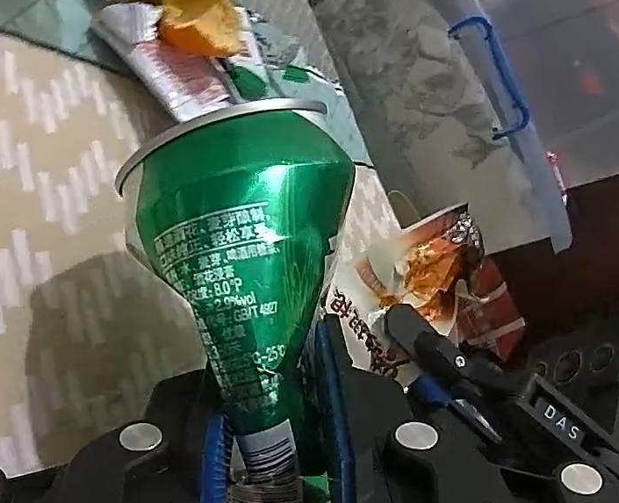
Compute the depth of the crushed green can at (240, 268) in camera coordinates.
Approx. 9.6 centimetres
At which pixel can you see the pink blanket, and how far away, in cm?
Not visible
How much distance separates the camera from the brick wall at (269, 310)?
No brick wall visible
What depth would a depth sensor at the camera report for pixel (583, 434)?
Approx. 20.9 centimetres
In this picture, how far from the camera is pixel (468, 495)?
Approx. 6.9 centimetres
